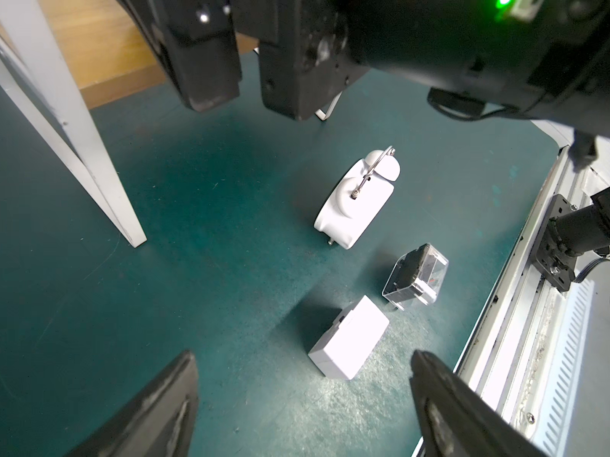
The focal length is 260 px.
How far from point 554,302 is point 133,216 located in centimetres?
55.7

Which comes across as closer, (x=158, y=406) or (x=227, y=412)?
(x=158, y=406)

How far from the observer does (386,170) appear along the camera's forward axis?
239mm

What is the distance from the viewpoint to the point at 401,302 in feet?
0.928

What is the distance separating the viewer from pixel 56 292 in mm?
210

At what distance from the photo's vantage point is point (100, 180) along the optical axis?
5.85 inches

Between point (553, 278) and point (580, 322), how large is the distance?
7.2cm

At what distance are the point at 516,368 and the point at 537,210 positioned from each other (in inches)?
11.25

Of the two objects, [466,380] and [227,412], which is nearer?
[227,412]

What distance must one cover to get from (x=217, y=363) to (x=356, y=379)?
0.443 ft

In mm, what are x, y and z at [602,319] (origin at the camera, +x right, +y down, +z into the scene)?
(477, 136, 404)

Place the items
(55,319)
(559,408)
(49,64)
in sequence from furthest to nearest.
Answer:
(559,408) > (55,319) > (49,64)

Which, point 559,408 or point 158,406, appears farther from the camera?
point 559,408

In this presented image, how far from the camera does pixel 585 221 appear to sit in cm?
39.2

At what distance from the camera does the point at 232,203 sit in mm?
284

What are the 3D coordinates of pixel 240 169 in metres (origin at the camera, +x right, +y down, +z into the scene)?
(-0.076, -0.066, 0.303)

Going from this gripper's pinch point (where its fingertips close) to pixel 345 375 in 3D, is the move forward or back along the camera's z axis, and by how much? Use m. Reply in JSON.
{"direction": "forward", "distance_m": 0.107}

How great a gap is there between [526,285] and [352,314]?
334 mm

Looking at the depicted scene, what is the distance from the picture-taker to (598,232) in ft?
1.240

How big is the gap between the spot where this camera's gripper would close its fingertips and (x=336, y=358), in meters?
0.120

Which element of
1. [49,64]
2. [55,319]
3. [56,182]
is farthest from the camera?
[56,182]

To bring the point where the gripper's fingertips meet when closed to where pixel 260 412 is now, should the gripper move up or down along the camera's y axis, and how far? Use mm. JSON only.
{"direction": "down", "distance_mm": 100}

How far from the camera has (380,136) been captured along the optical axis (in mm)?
401

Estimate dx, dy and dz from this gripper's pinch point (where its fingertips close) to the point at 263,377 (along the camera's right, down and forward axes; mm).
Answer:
(-39, 78, 138)

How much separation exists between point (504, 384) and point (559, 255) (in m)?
0.240

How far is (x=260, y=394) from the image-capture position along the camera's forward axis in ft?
0.750

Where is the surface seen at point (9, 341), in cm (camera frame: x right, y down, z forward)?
(-21.6, 7.7, 19.1)
